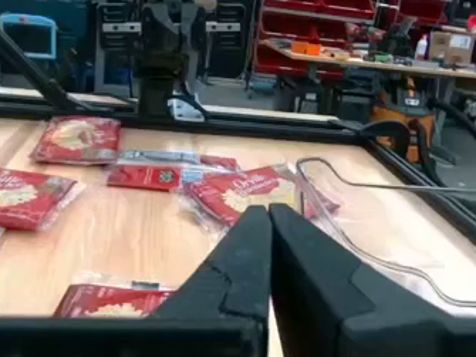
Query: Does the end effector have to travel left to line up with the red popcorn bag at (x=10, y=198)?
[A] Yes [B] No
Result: A
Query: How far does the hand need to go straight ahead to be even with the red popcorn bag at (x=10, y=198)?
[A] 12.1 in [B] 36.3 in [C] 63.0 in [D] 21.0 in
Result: A
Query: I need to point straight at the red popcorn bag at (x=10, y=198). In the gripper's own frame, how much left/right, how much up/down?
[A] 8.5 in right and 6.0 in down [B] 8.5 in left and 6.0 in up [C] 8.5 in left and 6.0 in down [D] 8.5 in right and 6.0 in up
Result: C
